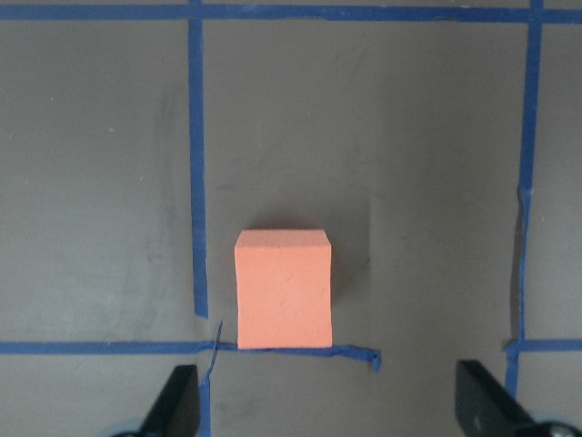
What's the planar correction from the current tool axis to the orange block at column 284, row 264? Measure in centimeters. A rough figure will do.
left by 2 centimetres, up by 2 centimetres
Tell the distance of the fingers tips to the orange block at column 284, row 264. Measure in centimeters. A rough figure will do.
10 centimetres
